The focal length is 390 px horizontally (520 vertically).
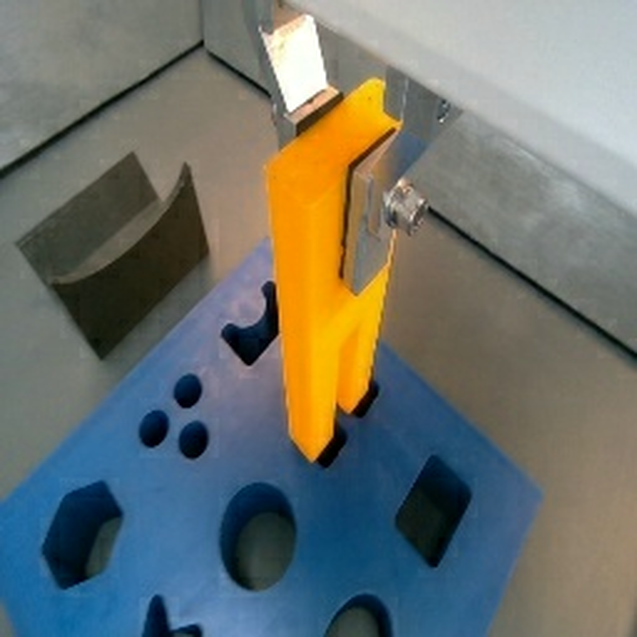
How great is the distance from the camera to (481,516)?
0.708 ft

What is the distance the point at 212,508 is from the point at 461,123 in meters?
0.330

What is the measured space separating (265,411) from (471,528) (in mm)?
129

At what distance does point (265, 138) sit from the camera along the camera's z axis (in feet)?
1.433

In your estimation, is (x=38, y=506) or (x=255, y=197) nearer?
(x=38, y=506)

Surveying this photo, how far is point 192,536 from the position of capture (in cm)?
21.2

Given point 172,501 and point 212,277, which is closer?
point 172,501

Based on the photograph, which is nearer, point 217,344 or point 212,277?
point 217,344

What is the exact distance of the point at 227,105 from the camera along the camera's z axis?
463 mm

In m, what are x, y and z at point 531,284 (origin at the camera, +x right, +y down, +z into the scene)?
(0.198, -0.024, 0.347)

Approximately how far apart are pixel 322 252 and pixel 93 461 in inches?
7.39

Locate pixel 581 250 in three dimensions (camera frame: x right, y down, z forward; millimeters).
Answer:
(228, -45, 325)

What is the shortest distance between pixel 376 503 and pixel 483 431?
0.116m

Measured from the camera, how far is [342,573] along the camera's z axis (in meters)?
0.204

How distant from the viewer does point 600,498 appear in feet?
0.876

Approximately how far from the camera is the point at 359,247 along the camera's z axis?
12.3 cm

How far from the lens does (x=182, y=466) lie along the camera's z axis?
0.229 m

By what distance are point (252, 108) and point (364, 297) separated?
0.359 m

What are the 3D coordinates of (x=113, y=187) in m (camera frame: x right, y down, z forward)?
(-0.185, -0.093, 0.361)

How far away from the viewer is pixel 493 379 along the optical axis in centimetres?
30.7

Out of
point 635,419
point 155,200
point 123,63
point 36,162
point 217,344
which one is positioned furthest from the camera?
point 123,63

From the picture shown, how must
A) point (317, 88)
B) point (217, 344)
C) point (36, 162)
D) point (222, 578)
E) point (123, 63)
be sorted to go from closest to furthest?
1. point (317, 88)
2. point (222, 578)
3. point (217, 344)
4. point (36, 162)
5. point (123, 63)

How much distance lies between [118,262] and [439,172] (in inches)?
11.52
